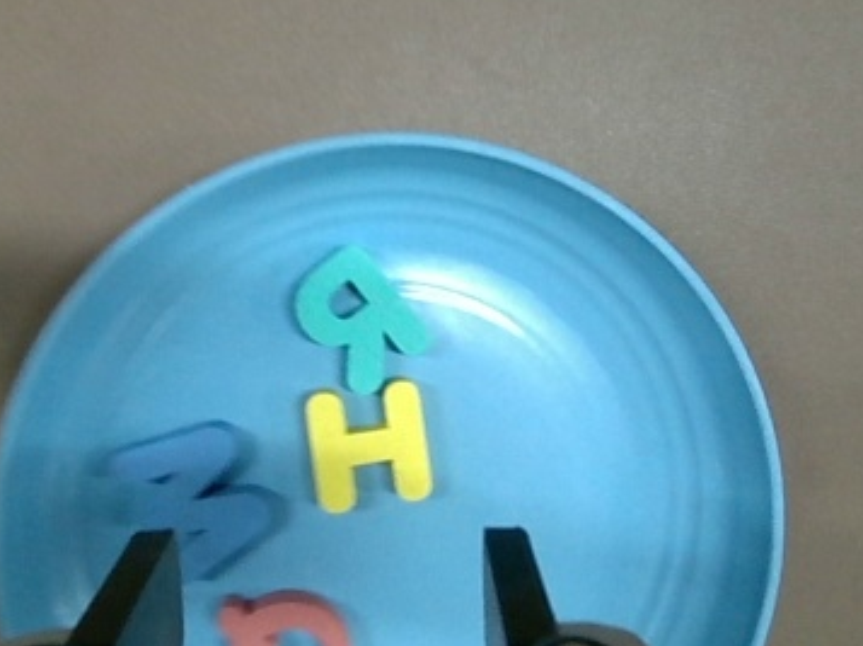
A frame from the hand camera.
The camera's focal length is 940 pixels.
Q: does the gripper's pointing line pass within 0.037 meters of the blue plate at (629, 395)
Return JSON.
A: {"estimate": false}
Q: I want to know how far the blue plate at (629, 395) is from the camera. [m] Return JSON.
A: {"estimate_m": 0.251}
